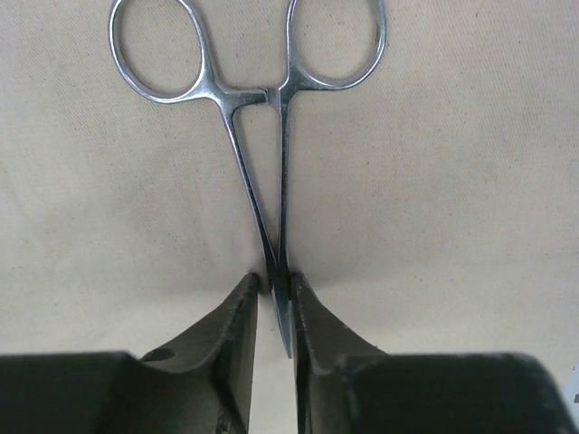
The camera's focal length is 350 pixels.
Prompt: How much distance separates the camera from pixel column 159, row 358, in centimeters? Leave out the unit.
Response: 6.9

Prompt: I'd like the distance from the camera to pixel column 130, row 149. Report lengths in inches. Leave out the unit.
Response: 4.5

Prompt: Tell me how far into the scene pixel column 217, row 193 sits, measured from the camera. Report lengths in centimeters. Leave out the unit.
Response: 12.4

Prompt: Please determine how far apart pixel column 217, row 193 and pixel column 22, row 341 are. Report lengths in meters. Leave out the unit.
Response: 0.135

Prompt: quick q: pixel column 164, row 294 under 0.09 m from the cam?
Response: No

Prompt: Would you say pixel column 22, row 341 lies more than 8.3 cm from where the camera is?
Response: Yes

